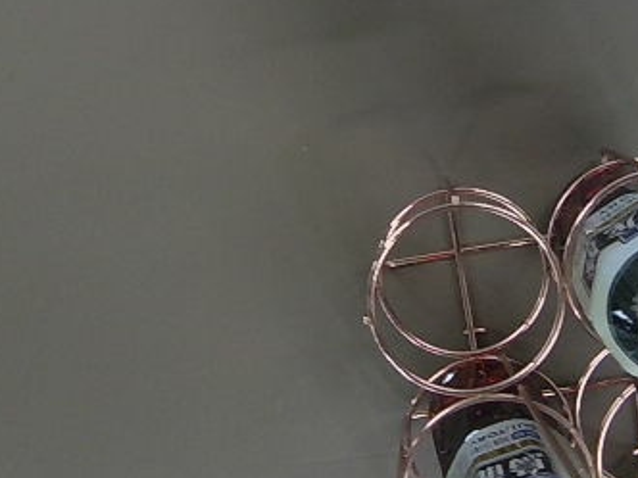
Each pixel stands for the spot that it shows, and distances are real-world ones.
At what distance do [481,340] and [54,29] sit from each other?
1.018ft

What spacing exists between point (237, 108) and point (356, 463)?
0.224m

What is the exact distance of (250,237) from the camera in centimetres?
53.9

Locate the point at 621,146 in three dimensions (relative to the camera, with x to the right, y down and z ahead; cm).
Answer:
(17.5, -5.3, 50.2)

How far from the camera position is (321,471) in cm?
55.5

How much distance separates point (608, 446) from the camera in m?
0.529

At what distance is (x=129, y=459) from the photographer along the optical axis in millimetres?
569

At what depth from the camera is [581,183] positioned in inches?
19.89

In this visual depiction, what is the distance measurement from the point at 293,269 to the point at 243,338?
2.03 inches

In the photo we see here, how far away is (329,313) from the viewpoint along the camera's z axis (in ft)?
1.771

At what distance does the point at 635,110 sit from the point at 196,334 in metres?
0.291

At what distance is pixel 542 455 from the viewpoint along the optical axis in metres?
0.418

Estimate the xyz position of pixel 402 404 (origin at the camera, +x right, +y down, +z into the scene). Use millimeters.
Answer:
(50, 99, 542)

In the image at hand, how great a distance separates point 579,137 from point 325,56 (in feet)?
0.508

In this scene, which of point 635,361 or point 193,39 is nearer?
point 635,361

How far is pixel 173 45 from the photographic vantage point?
527mm

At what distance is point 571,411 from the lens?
52.2cm

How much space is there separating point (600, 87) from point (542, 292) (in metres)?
0.124

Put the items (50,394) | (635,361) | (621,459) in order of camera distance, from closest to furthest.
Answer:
(635,361)
(621,459)
(50,394)

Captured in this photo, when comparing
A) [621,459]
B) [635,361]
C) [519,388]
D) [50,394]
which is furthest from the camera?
[50,394]

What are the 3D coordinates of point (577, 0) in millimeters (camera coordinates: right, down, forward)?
(148, -136, 492)

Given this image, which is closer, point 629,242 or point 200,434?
point 629,242
